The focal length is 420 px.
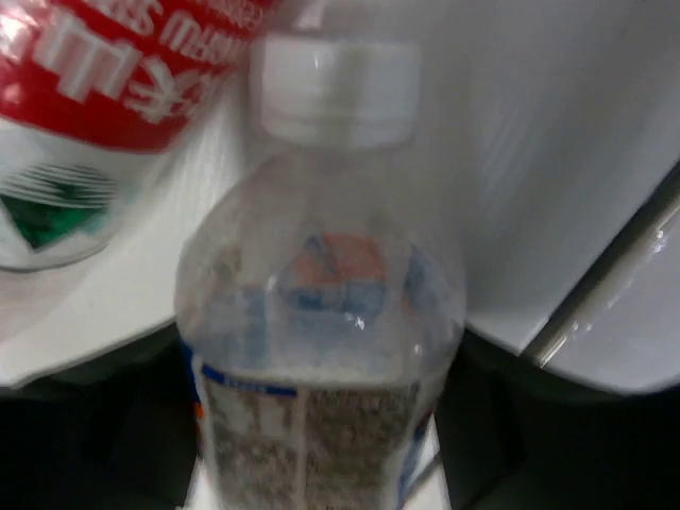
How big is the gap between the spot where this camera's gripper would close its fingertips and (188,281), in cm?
5.2

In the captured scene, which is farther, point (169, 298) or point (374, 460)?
point (169, 298)

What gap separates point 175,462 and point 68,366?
1.27 inches

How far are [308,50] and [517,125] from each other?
0.061 m

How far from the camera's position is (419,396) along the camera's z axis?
0.092 m

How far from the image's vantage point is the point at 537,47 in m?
0.104

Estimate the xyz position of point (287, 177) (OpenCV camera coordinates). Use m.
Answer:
(-0.016, -0.025, 0.127)

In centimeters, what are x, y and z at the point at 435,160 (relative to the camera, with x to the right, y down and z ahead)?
(2.8, -2.9, 12.2)

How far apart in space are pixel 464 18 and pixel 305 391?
3.79 inches

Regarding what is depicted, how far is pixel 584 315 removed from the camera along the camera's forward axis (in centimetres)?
14.1

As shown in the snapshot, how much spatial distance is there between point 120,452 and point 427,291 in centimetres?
9.6

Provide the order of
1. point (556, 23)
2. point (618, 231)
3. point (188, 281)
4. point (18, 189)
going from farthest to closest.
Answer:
point (188, 281) → point (618, 231) → point (556, 23) → point (18, 189)

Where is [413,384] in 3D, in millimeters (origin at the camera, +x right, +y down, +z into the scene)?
(16, 27, 90)

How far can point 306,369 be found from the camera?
86mm

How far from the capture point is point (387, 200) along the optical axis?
0.128 metres

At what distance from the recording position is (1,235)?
0.272 feet

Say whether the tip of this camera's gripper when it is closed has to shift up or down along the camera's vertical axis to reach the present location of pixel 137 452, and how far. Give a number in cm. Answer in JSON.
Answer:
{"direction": "down", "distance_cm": 1.9}

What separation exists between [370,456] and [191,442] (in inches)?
1.88

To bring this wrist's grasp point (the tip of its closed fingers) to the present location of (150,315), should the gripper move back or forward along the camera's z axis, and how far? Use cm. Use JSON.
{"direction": "forward", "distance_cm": 1.9}

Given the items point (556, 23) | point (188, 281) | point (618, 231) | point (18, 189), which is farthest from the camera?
point (188, 281)

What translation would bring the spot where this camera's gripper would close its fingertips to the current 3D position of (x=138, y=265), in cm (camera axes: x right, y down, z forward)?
(-7.0, -1.4, 0.7)

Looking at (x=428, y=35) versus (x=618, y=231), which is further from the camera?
(x=618, y=231)

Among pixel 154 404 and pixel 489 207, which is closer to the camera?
pixel 154 404

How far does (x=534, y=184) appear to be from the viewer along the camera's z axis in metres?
0.122

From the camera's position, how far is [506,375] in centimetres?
7.8

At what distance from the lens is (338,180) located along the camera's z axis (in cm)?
12.6
